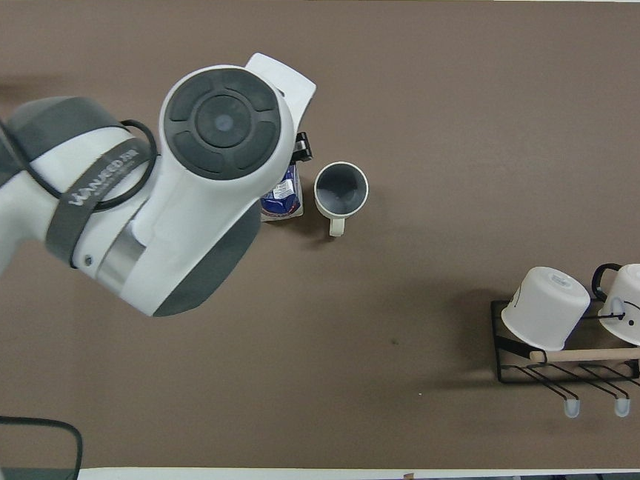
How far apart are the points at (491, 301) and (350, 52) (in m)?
0.486
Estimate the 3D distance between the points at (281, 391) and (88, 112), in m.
0.613
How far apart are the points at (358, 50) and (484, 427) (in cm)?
66.1
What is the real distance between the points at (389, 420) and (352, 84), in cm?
56.4
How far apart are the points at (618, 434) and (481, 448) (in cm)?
22.3
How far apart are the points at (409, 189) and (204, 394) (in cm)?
47.7
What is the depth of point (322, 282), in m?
0.844
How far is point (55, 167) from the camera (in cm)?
31.6
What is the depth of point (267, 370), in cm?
83.1
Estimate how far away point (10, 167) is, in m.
0.314
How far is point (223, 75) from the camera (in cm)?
29.9
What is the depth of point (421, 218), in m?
0.853
